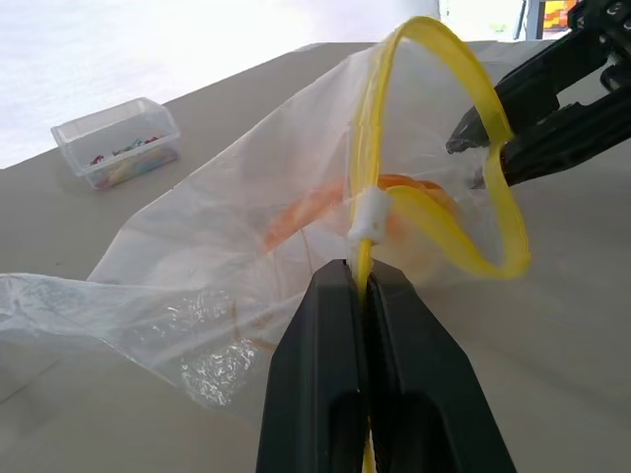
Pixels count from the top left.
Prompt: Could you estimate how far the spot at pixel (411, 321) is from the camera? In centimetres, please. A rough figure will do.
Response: 7

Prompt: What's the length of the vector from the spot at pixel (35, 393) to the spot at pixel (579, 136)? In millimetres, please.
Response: 274

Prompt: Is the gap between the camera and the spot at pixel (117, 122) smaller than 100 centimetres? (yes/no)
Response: yes

